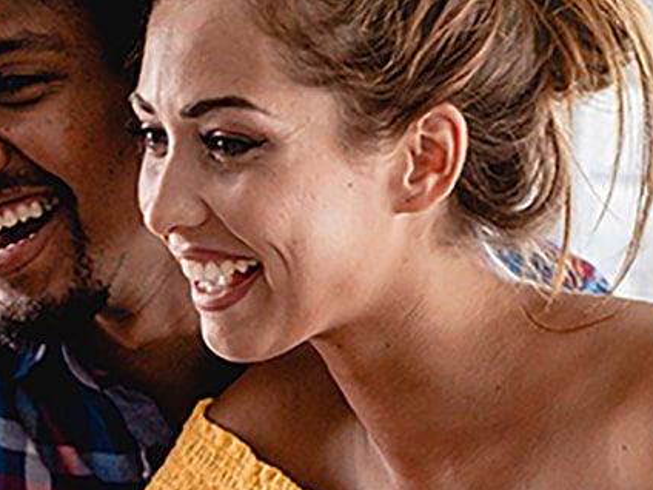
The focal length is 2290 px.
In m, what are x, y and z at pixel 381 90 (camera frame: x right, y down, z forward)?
(0.03, -0.09, 1.33)

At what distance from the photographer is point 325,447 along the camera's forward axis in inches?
55.9

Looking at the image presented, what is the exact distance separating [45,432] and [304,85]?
50 cm

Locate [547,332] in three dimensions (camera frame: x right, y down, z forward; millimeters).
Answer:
(128, 51, 1350)

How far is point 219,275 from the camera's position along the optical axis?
1318mm

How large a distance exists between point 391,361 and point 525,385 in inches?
3.2

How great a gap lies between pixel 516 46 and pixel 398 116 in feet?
0.33

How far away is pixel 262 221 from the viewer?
4.26ft

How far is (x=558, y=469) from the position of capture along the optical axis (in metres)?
1.29

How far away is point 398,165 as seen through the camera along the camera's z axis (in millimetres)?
1353

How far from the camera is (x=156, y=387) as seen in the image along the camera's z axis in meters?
1.67

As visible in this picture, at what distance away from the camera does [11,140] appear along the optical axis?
1544 mm

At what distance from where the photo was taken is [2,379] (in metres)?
1.72

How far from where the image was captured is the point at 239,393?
149 cm

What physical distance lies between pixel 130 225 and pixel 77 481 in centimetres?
22

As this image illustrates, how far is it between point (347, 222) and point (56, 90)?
317 millimetres

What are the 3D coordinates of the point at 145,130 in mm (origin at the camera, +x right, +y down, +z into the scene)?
(-110, -70, 1396)

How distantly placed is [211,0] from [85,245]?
0.30m
